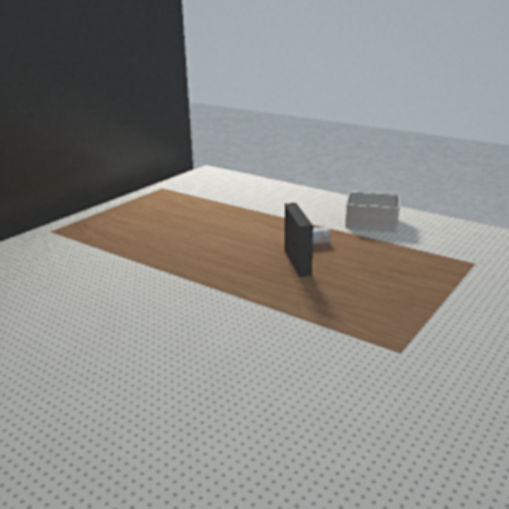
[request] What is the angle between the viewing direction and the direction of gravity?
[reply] 65°
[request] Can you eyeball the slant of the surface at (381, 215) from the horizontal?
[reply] 90°
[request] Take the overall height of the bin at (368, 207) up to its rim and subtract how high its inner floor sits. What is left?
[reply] 4 centimeters
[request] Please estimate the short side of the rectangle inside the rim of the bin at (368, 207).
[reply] 6 centimeters
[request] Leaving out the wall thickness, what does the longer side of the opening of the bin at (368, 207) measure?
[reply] 9 centimeters
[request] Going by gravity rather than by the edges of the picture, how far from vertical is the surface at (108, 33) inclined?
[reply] 0°
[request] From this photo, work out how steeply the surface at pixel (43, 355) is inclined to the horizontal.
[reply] 0°
